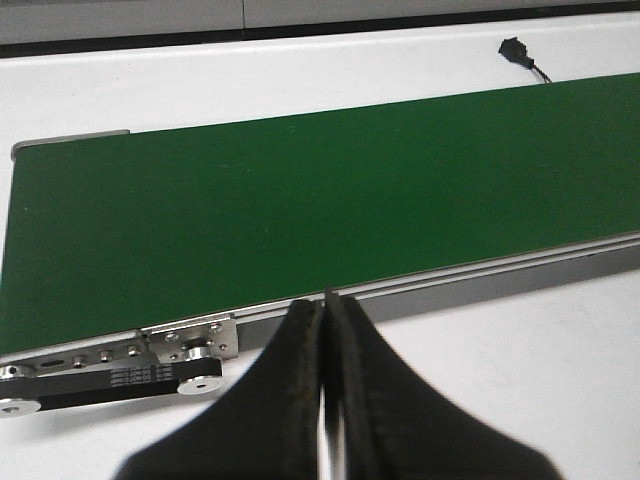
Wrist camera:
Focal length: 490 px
1. Compute the depth of the surface at (146, 300) in camera coordinates. Round it. Reply in plain English.
The estimated depth of the surface at (146, 300) from the camera is 0.29 meters.
2. Which is more close to camera, the surface at (133, 276) or the surface at (391, 92)? Reply in plain English.
In the comparison between the surface at (133, 276) and the surface at (391, 92), the closer to the camera is the surface at (133, 276).
3. Is the surface at (78, 352) or is the surface at (467, 289) the farther one from the camera? Reply in plain English.
Comparing how far the surface at (78, 352) and the surface at (467, 289) are from the camera, the farther is the surface at (467, 289).
4. Measure the surface at (383, 217) to the surface at (78, 352), straight line. Round it. Reply in plain English.
The estimated distance from the surface at (78, 352) to the surface at (383, 217) is 0.20 meters.
